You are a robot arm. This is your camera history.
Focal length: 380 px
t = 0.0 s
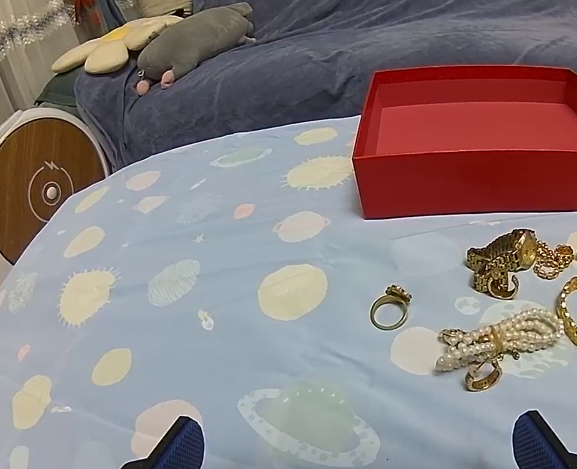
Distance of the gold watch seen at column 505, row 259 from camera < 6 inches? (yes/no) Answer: no
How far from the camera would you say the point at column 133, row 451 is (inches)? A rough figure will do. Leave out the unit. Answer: 7
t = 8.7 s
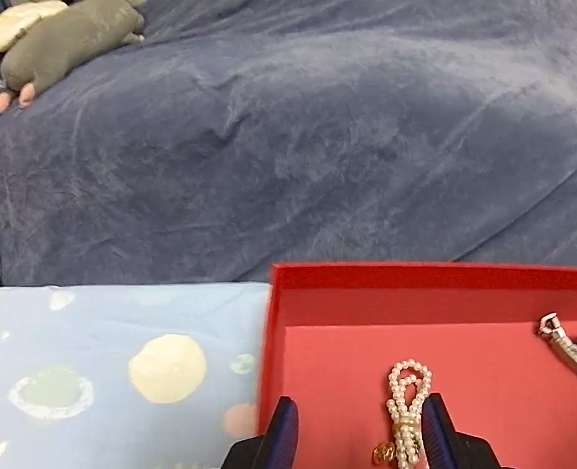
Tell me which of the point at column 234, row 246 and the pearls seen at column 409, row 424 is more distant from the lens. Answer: point at column 234, row 246
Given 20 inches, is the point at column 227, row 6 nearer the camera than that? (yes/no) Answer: no
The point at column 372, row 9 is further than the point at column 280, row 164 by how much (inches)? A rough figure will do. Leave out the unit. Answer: 6
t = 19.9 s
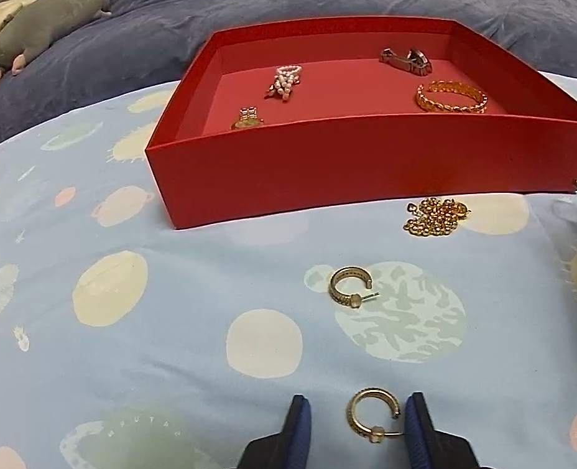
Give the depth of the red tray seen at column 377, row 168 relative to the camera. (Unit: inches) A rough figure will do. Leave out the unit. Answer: 7
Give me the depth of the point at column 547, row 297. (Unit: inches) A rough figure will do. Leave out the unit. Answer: 5
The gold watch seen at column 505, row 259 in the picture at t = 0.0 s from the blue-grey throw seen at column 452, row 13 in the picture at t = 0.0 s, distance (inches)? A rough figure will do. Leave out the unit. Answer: 42
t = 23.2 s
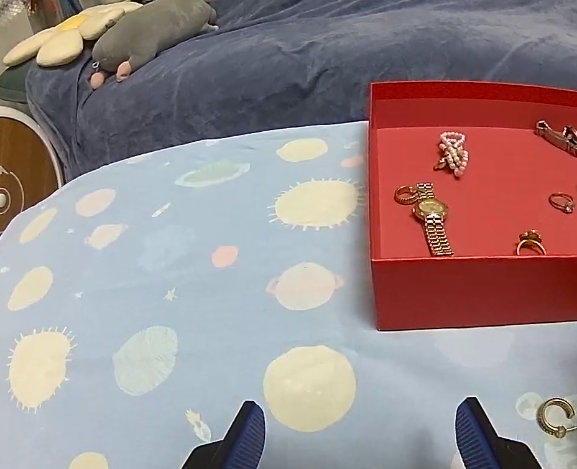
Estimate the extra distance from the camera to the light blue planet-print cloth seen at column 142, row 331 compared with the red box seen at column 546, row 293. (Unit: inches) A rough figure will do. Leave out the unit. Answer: 3
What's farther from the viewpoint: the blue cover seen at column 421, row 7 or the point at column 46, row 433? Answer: blue cover seen at column 421, row 7
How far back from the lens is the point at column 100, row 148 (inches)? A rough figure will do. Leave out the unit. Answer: 39
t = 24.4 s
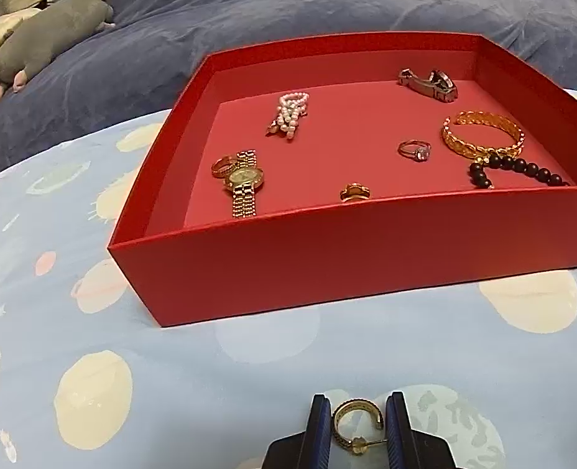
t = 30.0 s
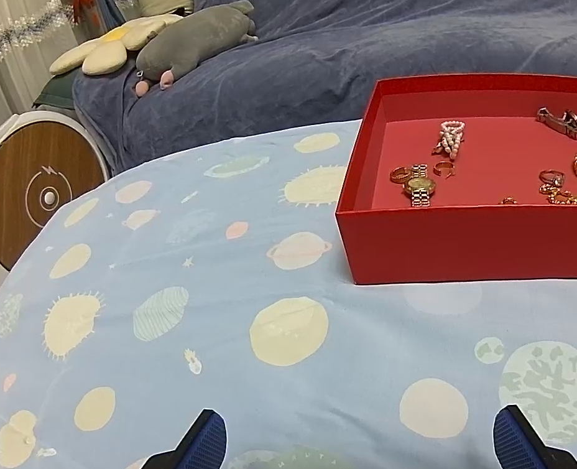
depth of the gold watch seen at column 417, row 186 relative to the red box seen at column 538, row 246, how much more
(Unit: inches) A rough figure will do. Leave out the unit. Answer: 4
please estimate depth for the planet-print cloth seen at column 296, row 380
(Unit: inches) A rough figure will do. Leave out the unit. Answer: 7
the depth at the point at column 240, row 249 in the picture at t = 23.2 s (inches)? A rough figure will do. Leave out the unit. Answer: 10
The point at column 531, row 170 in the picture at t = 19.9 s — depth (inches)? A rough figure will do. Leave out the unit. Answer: 7
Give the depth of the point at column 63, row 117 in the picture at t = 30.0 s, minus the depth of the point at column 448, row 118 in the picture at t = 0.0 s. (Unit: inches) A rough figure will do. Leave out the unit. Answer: 24
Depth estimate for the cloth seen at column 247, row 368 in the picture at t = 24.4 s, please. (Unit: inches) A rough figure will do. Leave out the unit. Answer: 5
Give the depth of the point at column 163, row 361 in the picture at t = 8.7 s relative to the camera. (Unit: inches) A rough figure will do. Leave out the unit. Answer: 8
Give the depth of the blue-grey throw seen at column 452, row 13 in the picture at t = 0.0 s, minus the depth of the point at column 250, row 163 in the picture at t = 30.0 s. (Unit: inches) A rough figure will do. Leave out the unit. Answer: 22
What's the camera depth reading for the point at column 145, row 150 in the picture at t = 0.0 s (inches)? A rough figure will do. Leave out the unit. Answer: 44
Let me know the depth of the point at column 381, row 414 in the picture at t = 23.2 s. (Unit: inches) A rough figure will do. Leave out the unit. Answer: 6
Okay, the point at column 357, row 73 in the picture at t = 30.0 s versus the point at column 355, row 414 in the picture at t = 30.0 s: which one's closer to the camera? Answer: point at column 355, row 414 in the picture at t = 30.0 s
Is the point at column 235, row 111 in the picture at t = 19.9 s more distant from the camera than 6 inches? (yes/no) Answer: yes
